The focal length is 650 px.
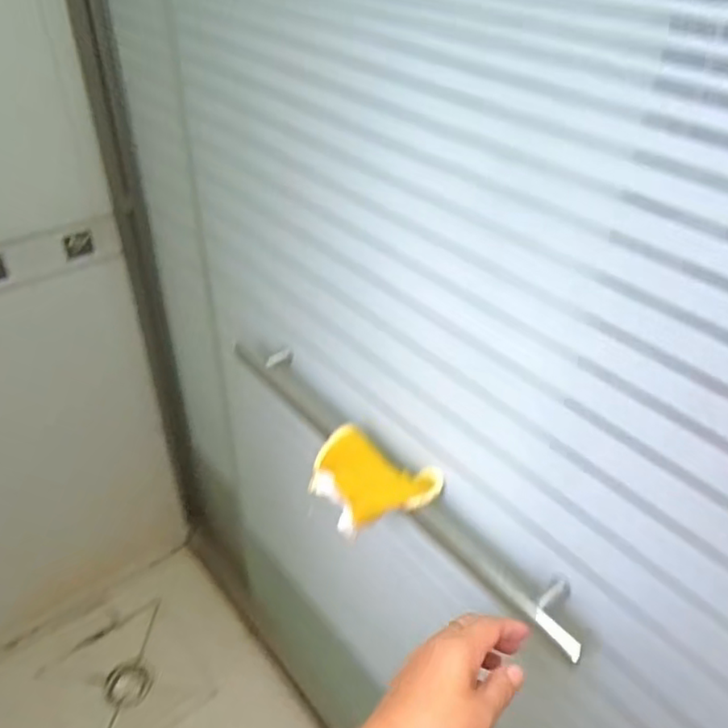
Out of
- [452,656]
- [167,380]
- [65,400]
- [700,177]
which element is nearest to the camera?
[700,177]

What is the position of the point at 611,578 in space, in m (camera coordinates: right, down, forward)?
(0.206, 0.178, 0.536)

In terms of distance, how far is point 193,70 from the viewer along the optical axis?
703 mm

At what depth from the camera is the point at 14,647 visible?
4.891 ft

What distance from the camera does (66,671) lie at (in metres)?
1.442

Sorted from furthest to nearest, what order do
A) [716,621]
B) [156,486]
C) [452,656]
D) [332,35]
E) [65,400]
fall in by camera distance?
[156,486], [65,400], [332,35], [716,621], [452,656]

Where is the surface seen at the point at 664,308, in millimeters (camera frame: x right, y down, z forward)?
(196, -36, 420)

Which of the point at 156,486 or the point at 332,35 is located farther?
the point at 156,486

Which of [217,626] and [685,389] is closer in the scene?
[685,389]

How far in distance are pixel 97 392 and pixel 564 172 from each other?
136.9 centimetres

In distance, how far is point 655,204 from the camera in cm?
40.4

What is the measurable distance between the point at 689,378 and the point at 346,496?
362 mm

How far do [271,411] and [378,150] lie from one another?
619 millimetres

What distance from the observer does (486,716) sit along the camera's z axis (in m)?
0.406

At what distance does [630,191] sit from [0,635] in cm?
168.1

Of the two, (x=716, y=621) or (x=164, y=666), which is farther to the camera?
(x=164, y=666)

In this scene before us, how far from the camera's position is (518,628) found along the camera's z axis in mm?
480

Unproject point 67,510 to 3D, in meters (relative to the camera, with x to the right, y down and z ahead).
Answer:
(-0.749, 0.370, 1.629)

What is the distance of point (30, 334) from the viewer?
1342mm

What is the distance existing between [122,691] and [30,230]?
1.009 meters

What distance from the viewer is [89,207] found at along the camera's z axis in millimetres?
1068

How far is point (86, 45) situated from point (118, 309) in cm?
66.7

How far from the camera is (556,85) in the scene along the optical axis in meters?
0.427
